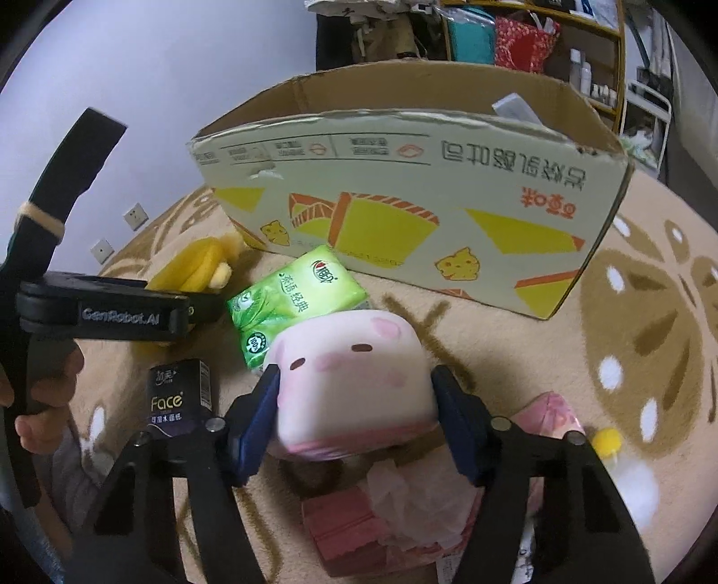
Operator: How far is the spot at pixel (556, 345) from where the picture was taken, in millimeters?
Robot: ~129mm.
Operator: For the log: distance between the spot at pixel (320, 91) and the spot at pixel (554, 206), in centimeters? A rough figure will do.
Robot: ~23cm.
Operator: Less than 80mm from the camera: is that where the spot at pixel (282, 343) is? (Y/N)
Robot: N.
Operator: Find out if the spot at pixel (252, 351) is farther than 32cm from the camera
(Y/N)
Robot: N.
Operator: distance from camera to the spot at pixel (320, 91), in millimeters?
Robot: ~211mm.
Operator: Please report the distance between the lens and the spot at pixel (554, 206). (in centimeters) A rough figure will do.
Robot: ~8cm.
